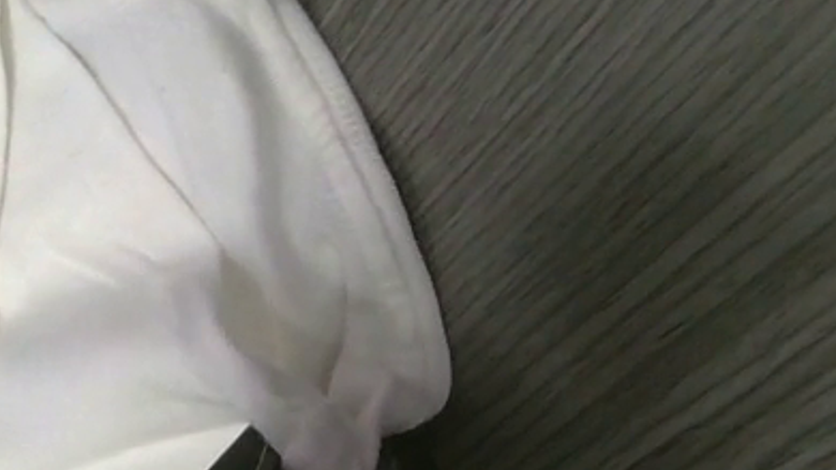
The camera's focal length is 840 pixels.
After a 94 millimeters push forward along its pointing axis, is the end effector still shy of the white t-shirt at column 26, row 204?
no
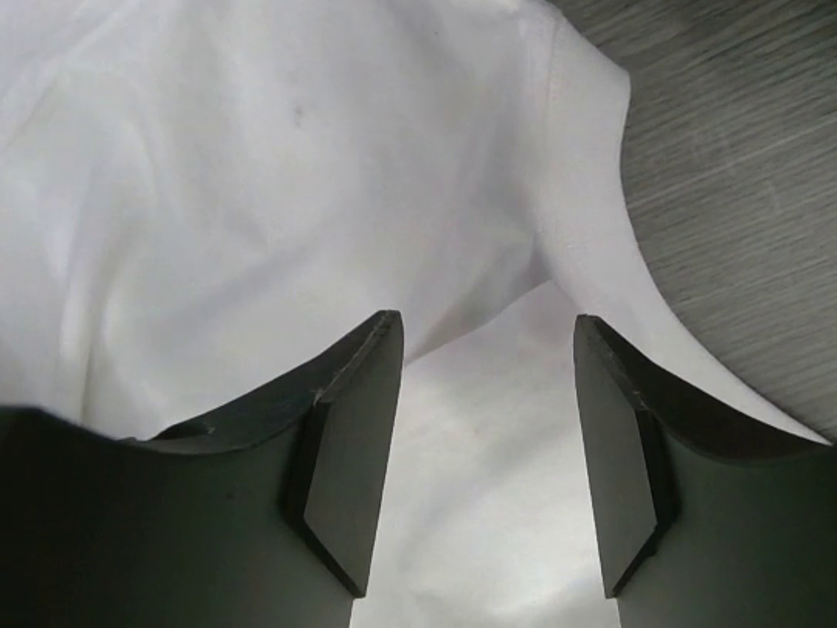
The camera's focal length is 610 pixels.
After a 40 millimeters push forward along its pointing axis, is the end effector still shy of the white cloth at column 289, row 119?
yes
